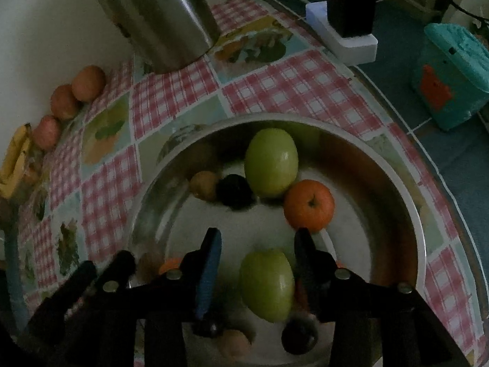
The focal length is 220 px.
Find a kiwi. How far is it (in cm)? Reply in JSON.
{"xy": [204, 185], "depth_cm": 16.7}
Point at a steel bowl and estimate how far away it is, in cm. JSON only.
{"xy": [390, 179], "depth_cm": 12.6}
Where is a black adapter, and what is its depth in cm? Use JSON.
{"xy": [348, 21], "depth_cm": 16.0}
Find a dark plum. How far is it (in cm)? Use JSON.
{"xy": [235, 191], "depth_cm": 16.3}
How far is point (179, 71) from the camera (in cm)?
26.3
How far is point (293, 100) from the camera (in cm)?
20.0
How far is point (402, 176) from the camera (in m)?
0.154
